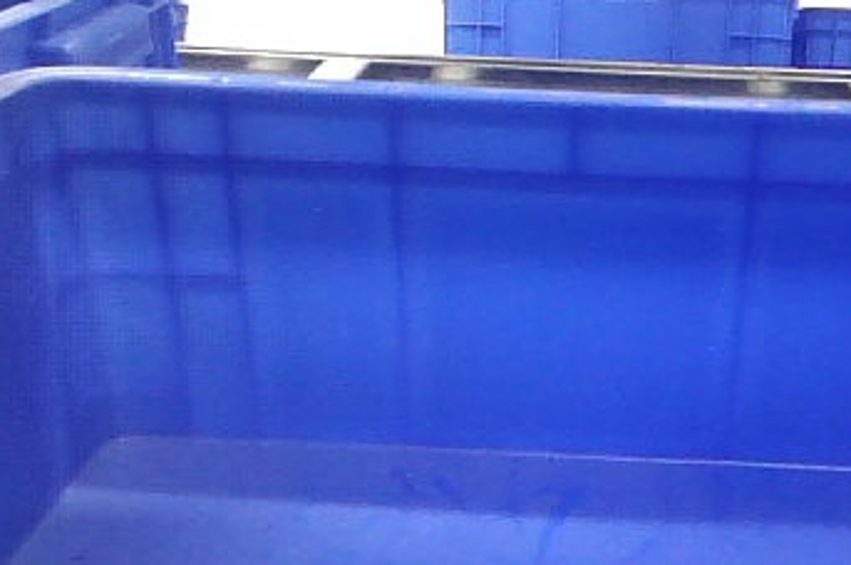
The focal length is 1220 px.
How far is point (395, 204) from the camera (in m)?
0.48
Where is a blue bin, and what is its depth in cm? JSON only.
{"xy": [552, 8], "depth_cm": 149.6}
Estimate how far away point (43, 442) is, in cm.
47.7
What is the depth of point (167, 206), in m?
0.48
